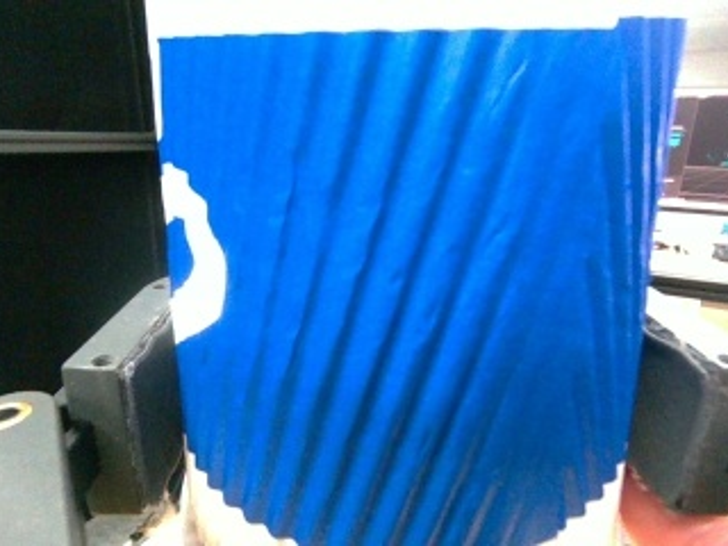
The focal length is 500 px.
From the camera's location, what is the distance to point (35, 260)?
0.935m

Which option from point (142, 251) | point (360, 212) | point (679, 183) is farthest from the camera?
point (679, 183)

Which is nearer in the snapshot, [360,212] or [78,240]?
[360,212]

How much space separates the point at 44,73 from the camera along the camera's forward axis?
0.896 meters

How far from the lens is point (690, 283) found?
0.930m

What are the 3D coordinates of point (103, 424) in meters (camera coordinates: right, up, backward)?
(-0.035, -0.020, -0.065)

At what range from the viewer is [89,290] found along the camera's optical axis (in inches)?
41.13

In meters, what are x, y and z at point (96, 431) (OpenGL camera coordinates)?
(-0.036, -0.021, -0.065)

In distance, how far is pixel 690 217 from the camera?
153.9cm

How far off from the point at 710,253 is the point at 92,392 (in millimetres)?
1620

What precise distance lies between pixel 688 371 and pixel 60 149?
108.9 centimetres

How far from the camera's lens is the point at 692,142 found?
1.477m

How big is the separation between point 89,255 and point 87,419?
1.115 metres

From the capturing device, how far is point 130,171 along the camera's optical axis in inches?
42.81

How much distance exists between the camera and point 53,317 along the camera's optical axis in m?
0.983

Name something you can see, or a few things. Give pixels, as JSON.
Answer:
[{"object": "blue cup", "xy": [415, 283]}]

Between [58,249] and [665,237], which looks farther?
[665,237]

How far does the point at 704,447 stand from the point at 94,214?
1153mm
